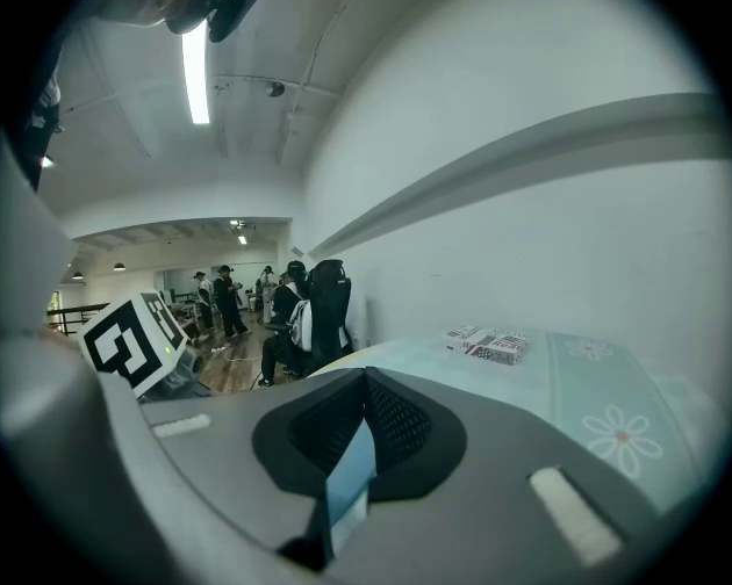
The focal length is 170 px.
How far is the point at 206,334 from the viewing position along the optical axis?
294.6 centimetres

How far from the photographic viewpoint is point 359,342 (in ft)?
6.00

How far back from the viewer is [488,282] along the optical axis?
703 millimetres

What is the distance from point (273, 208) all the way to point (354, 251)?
183.1 cm

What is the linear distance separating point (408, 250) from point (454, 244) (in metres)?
0.34

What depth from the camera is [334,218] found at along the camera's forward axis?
1.67 meters

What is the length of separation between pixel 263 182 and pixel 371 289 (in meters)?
2.58

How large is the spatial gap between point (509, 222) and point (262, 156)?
11.498 feet

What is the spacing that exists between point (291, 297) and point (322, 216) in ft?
3.69

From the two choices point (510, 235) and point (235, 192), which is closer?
point (510, 235)

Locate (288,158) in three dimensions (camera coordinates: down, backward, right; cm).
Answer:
(-216.2, -227.8, -126.1)

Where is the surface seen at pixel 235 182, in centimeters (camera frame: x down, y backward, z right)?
(-171.5, -211.0, -207.6)

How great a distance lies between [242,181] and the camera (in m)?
2.16

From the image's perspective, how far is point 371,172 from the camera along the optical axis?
3.521 ft

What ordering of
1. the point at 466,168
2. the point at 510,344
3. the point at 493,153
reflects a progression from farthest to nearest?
the point at 466,168
the point at 493,153
the point at 510,344

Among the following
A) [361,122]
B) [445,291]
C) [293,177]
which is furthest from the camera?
[293,177]

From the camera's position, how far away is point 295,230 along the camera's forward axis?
2656 millimetres

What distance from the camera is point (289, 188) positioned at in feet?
8.37

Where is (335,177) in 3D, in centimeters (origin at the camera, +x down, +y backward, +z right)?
(-116.2, -155.6, -31.3)

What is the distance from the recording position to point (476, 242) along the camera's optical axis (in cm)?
72.5

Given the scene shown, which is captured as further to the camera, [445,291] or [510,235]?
[445,291]

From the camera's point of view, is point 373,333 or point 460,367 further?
point 373,333

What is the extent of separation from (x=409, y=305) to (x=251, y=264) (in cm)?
589.6
